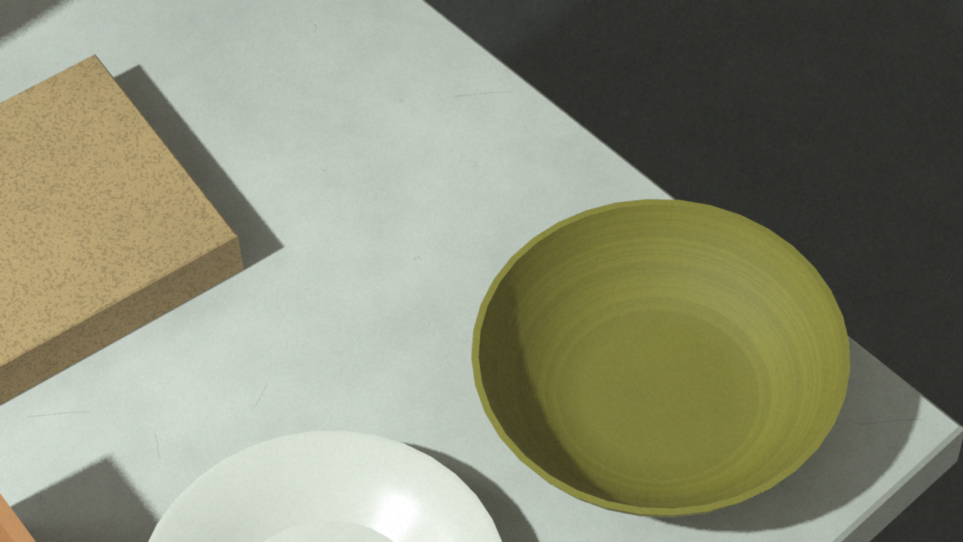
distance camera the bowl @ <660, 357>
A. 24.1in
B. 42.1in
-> B. 42.1in
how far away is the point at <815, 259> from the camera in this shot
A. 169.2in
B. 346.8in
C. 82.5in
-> C. 82.5in
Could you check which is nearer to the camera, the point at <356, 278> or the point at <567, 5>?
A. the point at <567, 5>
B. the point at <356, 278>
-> B. the point at <356, 278>
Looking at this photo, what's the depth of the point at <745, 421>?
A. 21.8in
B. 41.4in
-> B. 41.4in
